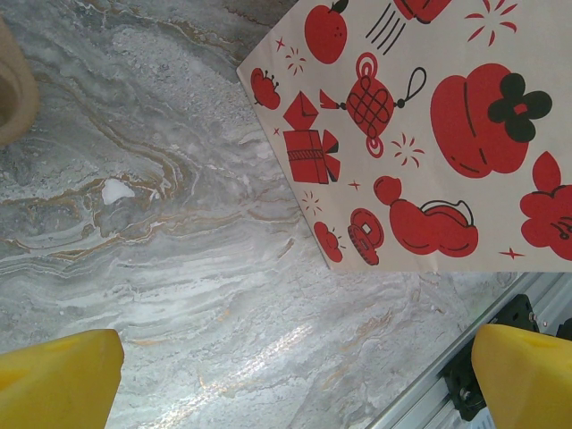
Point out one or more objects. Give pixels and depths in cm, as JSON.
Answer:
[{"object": "marble table", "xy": [180, 224], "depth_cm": 27.7}]

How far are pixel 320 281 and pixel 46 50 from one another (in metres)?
0.285

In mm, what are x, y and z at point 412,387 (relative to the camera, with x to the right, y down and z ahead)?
(133, 188, 380)

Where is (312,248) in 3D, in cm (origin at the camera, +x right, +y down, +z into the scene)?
(2.1, 3.2, 33.6)

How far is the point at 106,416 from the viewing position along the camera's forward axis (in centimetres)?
8.9

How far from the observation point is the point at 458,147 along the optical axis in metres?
0.192

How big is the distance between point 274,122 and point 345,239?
0.119m

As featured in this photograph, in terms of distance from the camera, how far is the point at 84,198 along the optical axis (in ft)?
0.806

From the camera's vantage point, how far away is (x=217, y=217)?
0.293 m

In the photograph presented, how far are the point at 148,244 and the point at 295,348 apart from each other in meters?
0.156

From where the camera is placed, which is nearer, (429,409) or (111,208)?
(111,208)

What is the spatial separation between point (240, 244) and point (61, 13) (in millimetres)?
217

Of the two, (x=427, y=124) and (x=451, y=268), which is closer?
(x=427, y=124)

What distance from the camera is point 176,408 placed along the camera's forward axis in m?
0.259

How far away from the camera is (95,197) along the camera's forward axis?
249 mm

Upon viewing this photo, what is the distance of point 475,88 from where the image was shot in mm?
172

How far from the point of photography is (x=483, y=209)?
196 millimetres

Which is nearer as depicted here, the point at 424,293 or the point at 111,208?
the point at 111,208
